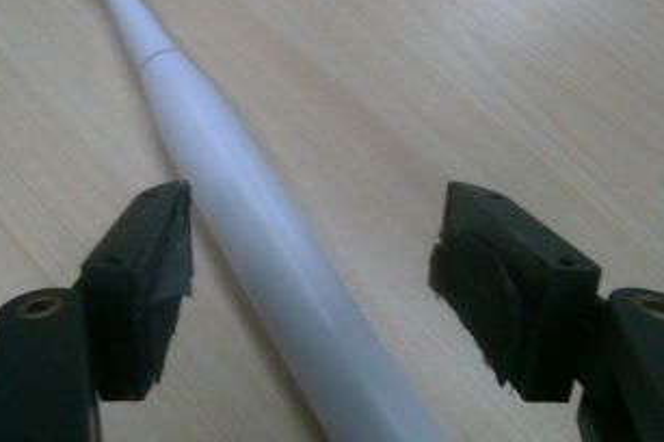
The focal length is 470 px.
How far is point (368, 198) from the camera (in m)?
0.167
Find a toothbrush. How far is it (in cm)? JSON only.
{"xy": [360, 393], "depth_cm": 12.4}
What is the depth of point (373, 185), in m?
0.169
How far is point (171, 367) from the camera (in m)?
0.141
